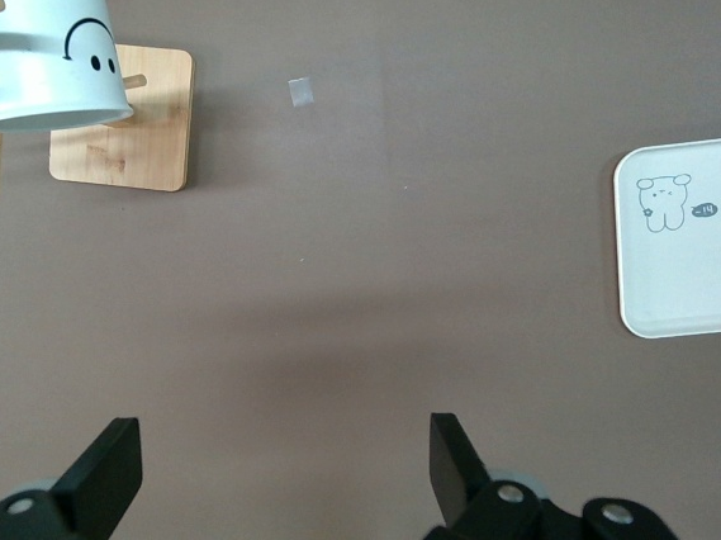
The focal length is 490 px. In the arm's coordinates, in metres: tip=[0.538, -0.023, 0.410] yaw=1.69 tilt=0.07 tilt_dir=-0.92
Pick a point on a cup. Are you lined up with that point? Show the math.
Cup: at (43, 70)
Spot straight below the gripper: (331, 250)
Error right in the picture ≈ -0.159 m
Error up in the picture ≈ 0.150 m
Picture right, in the arm's axes = (cos(yaw), sin(yaw)) = (cos(1.69), sin(1.69)) = (-0.119, 0.993)
Picture up, in the arm's axes = (-sin(yaw), cos(yaw)) = (-0.993, -0.119)
Move = error right × picture right + error up × picture up = -0.159 × (-0.119, 0.993) + 0.150 × (-0.993, -0.119) = (-0.130, -0.176) m
Goal = tip + move = (0.538, -0.023) + (-0.130, -0.176) = (0.408, -0.199) m
Distance to move = √((-0.130)² + (-0.176)²) = 0.219 m
Lined up (within 0.02 m)? 0.219 ≥ 0.02, so no
